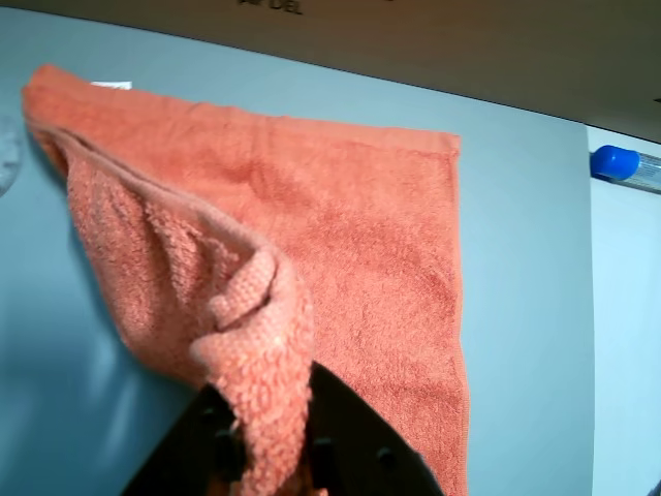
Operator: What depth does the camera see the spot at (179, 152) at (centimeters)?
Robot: 26.0 cm
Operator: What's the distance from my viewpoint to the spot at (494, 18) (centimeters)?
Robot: 23.3 cm
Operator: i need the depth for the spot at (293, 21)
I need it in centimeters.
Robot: 25.7 cm
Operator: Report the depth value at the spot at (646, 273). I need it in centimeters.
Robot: 31.0 cm
